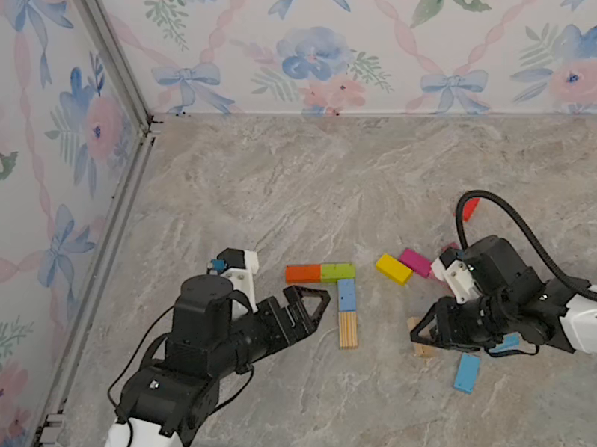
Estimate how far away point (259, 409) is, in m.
0.850
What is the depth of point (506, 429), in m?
0.834
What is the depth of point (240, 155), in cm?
117.2
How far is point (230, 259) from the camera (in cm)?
73.3
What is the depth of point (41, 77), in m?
0.909
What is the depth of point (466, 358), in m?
0.891
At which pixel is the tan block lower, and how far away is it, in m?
(347, 321), 0.923 m
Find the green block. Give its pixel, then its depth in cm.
(330, 272), 98.2 cm
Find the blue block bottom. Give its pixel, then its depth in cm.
(470, 367), 88.4 cm
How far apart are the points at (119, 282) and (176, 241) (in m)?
0.118
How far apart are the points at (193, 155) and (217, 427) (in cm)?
56.1
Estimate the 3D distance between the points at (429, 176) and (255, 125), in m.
0.398
